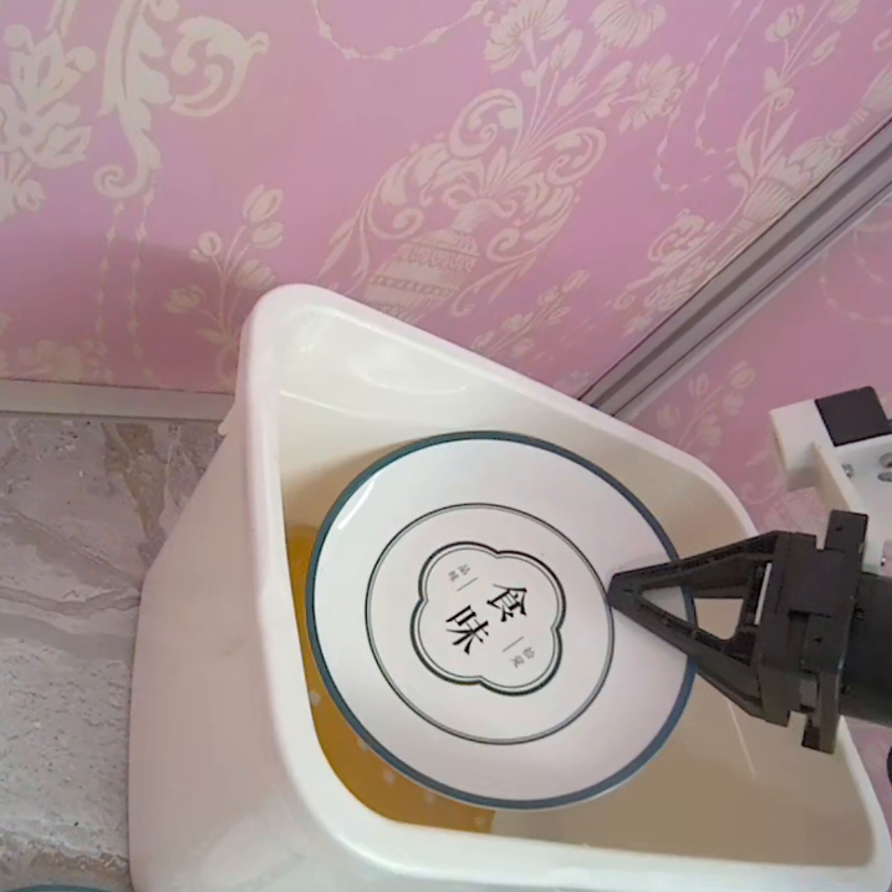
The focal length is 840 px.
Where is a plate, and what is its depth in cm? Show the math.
Position in the image: (513, 697)
Edge pixels: (466, 434), (525, 807)
Size in the image = sqrt((525 - 466)**2 + (807 - 434)**2) = 378 px
Real size ~ 17.3 cm
Depth = focal length * real size / size in the image = 840 * 17.3 / 378 = 38.4 cm
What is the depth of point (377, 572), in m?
0.396
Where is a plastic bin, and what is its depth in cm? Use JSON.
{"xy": [745, 816], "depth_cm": 43.9}
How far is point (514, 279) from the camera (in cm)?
61.7
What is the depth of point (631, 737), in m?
0.365
